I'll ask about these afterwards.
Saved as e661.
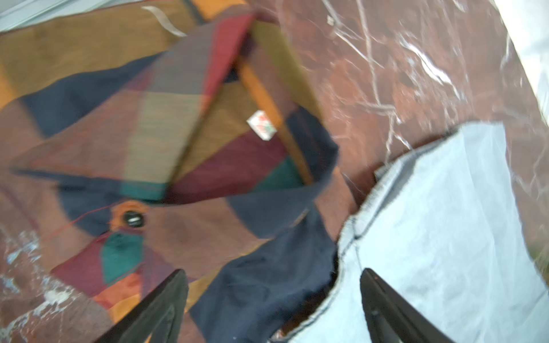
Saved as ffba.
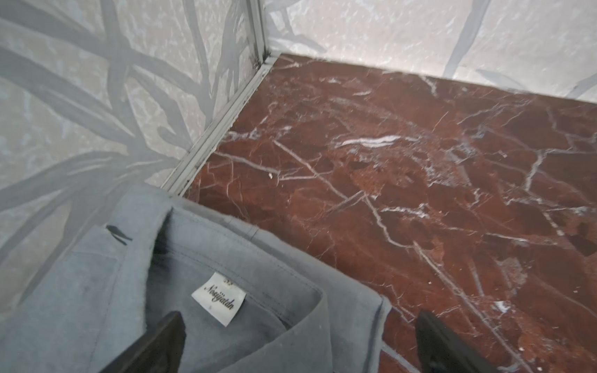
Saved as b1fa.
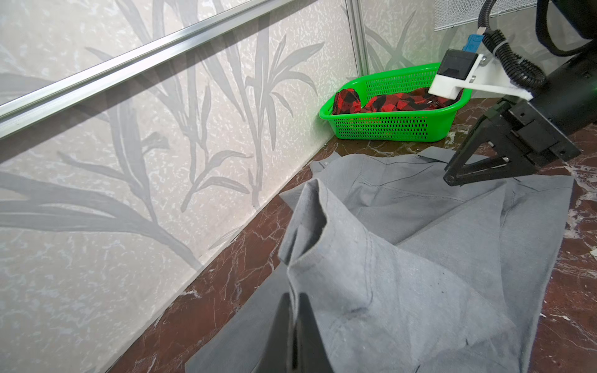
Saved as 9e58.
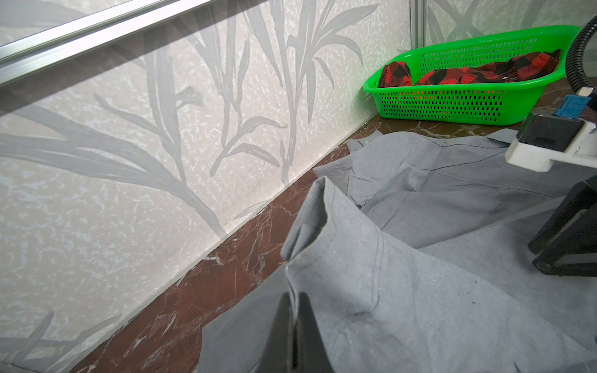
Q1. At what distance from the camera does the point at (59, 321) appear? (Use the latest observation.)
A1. 38.0 cm

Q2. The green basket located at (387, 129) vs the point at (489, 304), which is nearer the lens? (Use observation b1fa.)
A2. The point at (489, 304)

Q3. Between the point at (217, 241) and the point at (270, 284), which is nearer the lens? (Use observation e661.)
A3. The point at (217, 241)

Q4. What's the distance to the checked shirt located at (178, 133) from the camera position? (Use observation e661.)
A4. 11.2 cm

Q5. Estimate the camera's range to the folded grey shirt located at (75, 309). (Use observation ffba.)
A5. 16.9 cm

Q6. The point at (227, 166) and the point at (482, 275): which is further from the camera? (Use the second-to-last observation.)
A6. The point at (227, 166)

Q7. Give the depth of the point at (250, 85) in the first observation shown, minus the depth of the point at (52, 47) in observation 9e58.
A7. -12.1 cm

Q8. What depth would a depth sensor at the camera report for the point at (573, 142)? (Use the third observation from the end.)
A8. 33.5 cm

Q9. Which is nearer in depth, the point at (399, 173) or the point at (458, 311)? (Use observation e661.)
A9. The point at (399, 173)

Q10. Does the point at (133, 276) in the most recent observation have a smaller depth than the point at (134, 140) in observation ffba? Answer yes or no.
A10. No

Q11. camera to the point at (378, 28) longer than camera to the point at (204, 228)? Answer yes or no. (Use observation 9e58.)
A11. Yes

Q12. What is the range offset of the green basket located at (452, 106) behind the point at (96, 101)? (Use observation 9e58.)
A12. 13.4 cm

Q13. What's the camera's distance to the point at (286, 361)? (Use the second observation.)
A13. 13.7 cm

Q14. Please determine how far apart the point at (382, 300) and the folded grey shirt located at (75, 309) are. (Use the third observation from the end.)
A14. 23.1 cm

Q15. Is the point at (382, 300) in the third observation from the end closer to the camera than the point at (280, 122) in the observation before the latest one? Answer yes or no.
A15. Yes

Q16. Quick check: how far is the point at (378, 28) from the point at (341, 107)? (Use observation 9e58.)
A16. 23.7 cm

